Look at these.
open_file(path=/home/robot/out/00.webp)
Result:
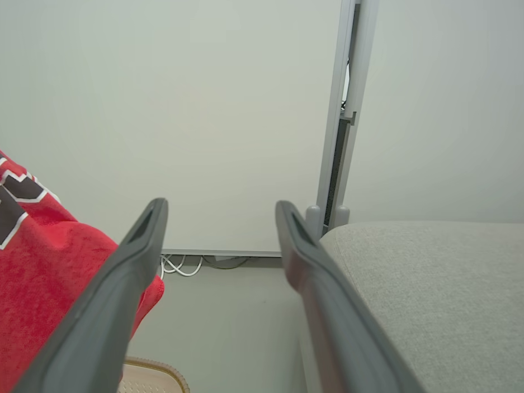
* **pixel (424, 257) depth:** 40.1 cm
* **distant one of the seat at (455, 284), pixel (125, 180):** pixel (125, 180)
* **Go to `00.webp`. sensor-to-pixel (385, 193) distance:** 80.0 cm
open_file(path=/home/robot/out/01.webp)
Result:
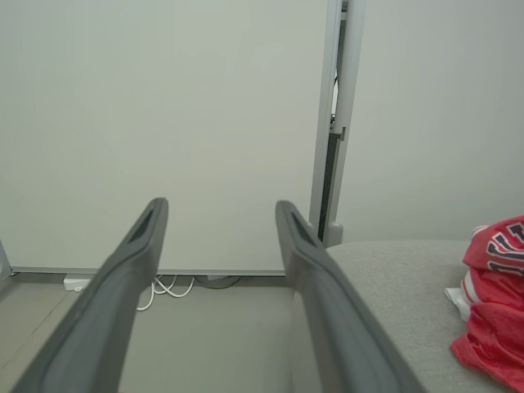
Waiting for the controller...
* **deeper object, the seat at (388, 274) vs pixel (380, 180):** pixel (380, 180)
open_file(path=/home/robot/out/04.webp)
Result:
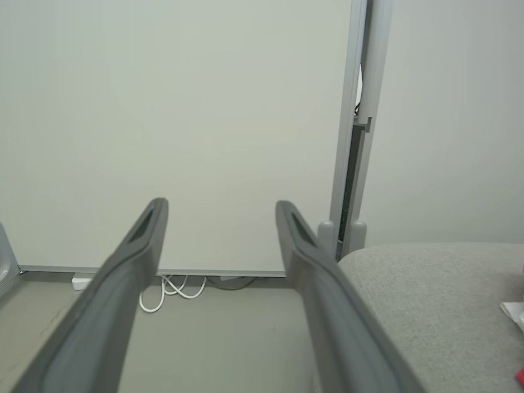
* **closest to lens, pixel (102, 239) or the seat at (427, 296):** the seat at (427, 296)
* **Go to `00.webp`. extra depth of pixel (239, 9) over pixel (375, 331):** 52.5 cm
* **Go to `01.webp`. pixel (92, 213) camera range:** 72.4 cm
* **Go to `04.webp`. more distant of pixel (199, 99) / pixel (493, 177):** pixel (493, 177)
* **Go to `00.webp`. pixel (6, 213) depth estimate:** 15.1 cm
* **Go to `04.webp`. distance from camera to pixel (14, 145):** 61.4 cm
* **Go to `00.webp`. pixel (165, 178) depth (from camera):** 73.9 cm
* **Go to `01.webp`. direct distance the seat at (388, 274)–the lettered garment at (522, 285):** 14.3 cm
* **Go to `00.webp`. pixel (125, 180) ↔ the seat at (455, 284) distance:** 74.1 cm
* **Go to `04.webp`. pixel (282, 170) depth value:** 67.6 cm
